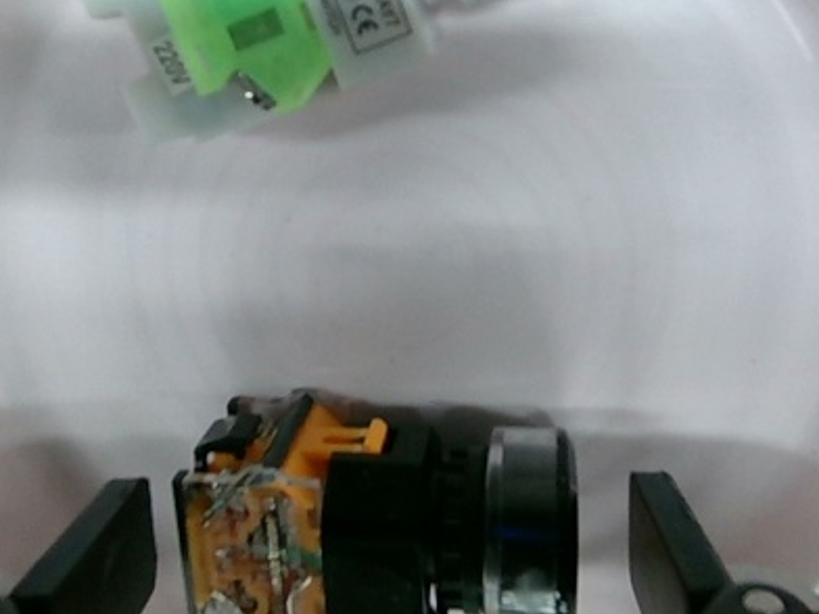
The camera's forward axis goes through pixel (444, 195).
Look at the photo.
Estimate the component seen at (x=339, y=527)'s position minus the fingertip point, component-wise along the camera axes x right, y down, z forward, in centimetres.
(-0.6, -0.5, -3.2)

